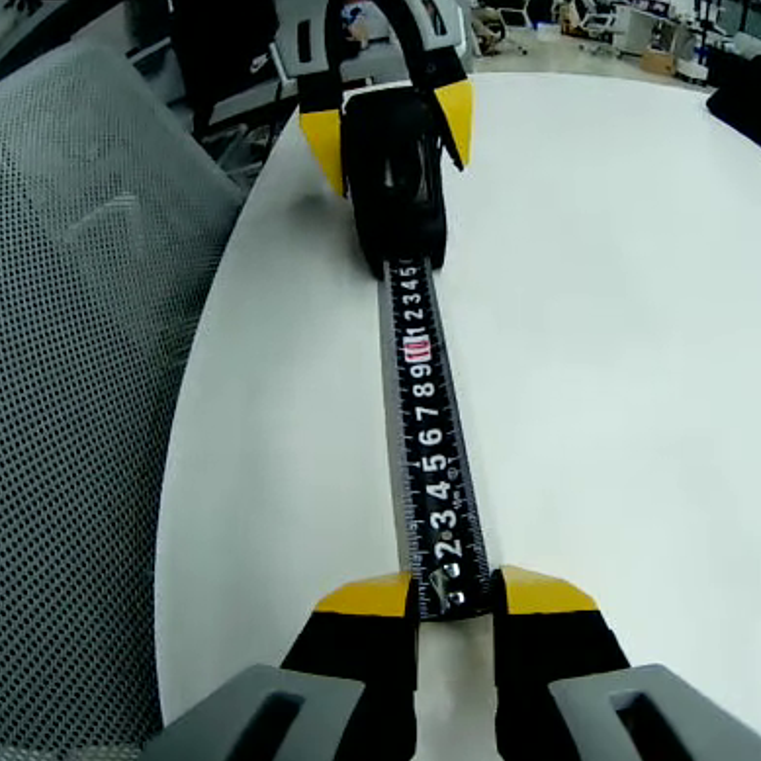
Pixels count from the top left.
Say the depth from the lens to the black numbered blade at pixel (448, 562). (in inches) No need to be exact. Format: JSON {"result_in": 5}
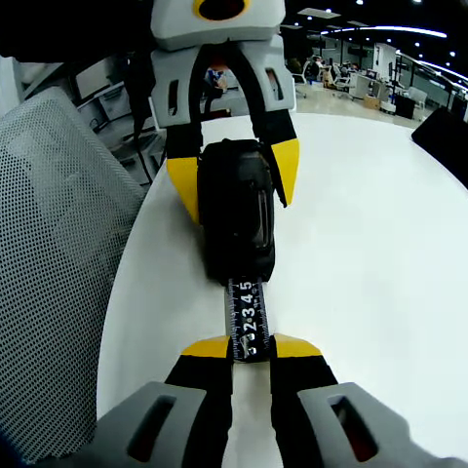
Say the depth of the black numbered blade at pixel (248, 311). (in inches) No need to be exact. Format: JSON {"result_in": 5}
